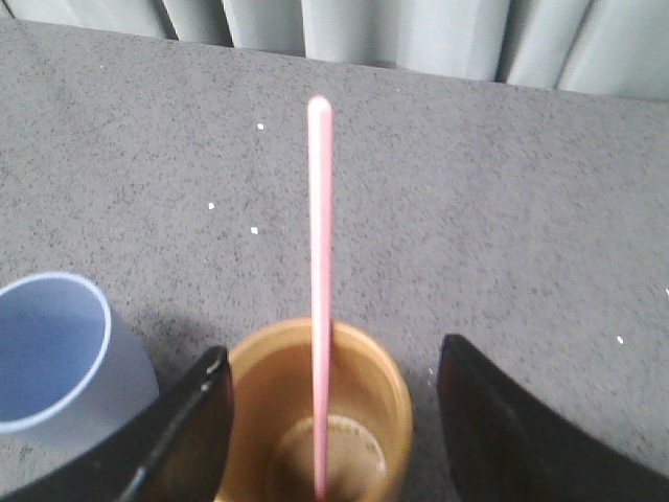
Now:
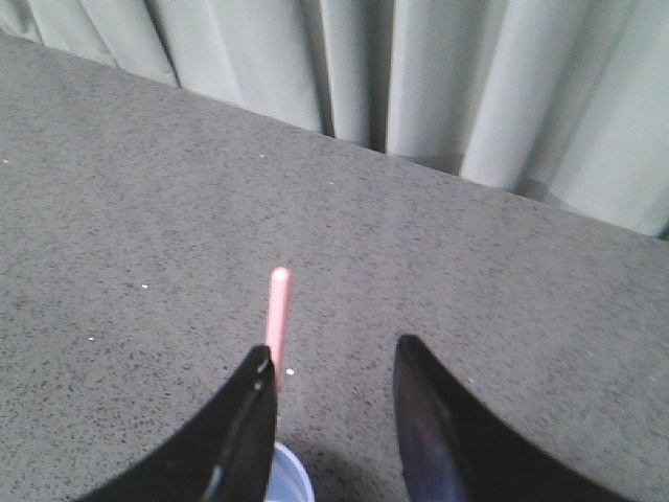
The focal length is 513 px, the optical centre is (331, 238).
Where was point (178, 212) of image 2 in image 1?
[17, 132]
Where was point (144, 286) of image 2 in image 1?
out of view
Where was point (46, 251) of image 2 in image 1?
out of view
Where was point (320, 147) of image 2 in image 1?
[164, 52]
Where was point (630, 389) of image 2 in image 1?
[462, 211]
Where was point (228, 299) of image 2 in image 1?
[73, 202]
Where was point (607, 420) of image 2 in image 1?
[441, 240]
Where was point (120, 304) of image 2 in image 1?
out of view
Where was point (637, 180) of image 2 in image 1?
[454, 25]
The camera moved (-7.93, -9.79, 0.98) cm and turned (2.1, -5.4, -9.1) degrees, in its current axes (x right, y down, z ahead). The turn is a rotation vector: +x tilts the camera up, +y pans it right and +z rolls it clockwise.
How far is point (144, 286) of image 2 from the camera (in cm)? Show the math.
Same point in image 1: out of view, so can't triangulate
Estimated depth ~ 46.0 cm
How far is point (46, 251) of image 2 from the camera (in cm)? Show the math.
Same point in image 1: out of view, so can't triangulate
Estimated depth ~ 49.0 cm
